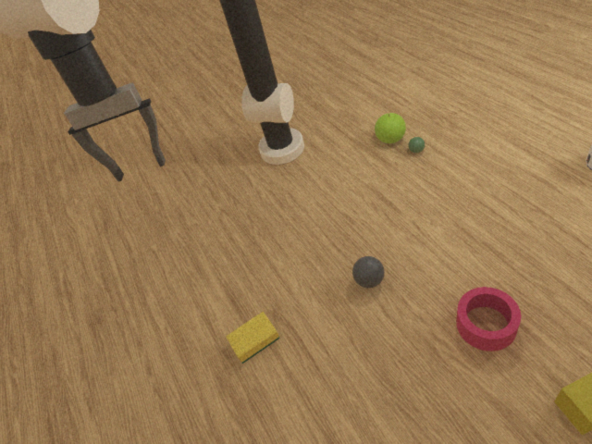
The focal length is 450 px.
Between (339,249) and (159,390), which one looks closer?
(159,390)

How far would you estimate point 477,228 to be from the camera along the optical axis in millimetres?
991

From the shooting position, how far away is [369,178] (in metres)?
1.16

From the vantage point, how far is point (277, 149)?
1269mm

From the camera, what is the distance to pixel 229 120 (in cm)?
148.2

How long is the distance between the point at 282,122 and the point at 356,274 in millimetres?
490

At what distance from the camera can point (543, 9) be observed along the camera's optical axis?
1511 millimetres

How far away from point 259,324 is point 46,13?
63.5cm

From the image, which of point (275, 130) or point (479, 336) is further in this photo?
point (275, 130)

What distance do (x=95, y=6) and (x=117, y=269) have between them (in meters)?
0.70

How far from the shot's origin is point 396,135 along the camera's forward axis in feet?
3.90

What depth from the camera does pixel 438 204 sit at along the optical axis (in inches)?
41.64

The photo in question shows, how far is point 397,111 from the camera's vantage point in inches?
52.07

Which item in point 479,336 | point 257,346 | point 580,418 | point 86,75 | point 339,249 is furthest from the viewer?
point 339,249

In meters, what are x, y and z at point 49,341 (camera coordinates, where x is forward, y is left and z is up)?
(1.042, 0.573, -0.279)

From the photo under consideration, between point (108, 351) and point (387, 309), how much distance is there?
61.3 cm

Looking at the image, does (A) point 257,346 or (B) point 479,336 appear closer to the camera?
(B) point 479,336

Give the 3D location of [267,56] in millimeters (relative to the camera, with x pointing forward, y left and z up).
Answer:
(1086, 68, 400)

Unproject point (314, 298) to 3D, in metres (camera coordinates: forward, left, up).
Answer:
(0.963, -0.041, -0.164)

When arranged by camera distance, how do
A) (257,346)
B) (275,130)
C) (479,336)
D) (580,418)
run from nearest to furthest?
1. (580,418)
2. (479,336)
3. (257,346)
4. (275,130)

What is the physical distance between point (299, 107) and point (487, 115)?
564mm

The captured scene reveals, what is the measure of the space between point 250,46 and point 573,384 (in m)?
0.92

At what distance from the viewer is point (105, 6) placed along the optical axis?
8.174 feet
